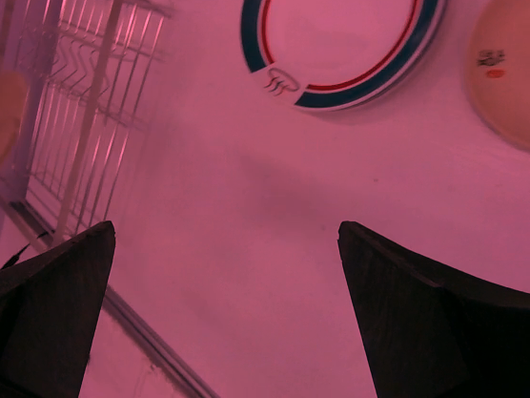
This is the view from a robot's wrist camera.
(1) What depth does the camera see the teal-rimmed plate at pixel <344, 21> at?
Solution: 14.4 inches.
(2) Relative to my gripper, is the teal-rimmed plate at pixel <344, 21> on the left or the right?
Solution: Right.
